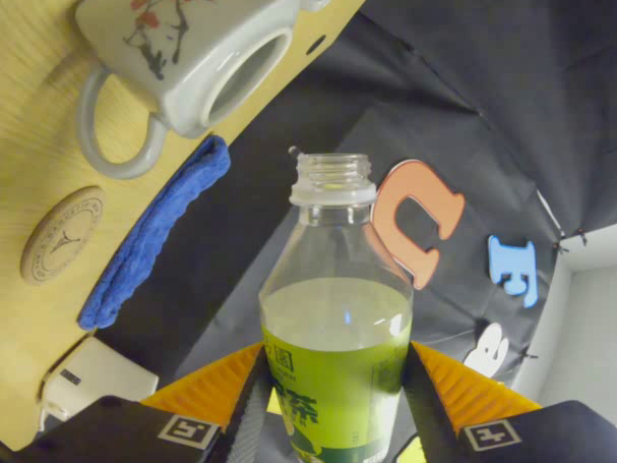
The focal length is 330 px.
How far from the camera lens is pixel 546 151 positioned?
3.517 feet

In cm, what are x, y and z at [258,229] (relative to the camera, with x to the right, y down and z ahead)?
(-11.2, -0.4, 72.9)

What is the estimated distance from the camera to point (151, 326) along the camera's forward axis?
609 mm

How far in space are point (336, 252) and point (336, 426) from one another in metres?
0.086

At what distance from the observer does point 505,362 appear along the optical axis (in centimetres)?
110.1

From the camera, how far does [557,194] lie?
4.118ft

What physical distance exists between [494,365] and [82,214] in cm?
140.6

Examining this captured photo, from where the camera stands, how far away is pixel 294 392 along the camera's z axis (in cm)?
11.7

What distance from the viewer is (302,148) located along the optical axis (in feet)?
2.611

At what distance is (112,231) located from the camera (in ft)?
1.209

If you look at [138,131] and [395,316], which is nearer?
[395,316]

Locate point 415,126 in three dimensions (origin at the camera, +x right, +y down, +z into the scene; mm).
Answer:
(345, -386, 975)

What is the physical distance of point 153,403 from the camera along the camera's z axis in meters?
0.084

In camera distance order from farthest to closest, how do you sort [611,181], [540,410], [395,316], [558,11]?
[611,181] > [558,11] > [395,316] > [540,410]

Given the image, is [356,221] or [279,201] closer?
[356,221]

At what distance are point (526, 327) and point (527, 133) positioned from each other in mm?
971

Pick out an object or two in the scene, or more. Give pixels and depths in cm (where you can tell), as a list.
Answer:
- round coaster (61,234)
- water bottle (335,338)
- blue cloth (153,236): 47.4 cm

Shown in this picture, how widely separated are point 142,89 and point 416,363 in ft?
0.497
